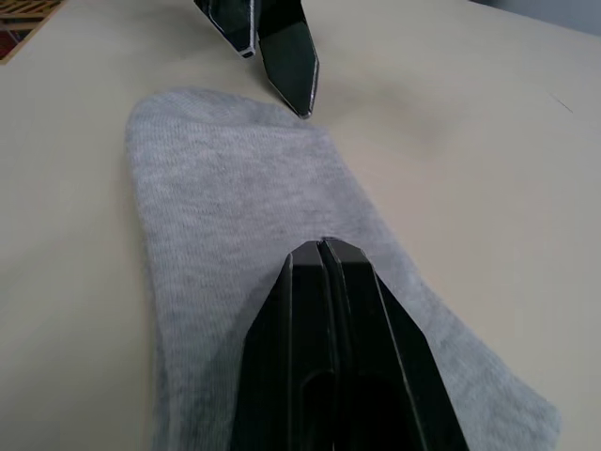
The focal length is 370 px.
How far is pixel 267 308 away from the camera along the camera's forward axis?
2.69 inches

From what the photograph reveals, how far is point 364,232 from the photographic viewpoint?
11.8 centimetres

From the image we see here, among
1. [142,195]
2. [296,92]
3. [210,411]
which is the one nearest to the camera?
[210,411]

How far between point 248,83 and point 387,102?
81 millimetres

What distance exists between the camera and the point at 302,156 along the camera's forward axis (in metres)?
0.14

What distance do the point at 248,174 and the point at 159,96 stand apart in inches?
2.75

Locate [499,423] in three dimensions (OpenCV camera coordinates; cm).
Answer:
(4.5, 4.6, 8.2)

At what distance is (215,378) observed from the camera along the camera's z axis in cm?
7.7

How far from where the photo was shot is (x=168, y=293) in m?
0.09

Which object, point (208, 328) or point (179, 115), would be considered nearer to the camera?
point (208, 328)

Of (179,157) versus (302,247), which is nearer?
(302,247)

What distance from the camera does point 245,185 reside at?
12.0 centimetres

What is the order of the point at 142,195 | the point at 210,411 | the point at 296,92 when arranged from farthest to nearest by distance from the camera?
1. the point at 296,92
2. the point at 142,195
3. the point at 210,411

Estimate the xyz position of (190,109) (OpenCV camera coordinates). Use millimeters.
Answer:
(-47, -47, 154)

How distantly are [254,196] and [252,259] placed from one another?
0.96 inches

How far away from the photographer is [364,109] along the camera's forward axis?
0.20 metres

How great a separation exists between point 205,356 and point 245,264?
0.088 ft

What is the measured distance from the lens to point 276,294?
71mm

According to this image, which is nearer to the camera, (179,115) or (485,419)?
(485,419)

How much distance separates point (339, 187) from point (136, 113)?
0.280ft

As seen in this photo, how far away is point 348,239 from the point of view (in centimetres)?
11.5

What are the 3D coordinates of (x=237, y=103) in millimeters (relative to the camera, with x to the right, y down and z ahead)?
(-31, -56, 176)

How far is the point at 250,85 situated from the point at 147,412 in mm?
168
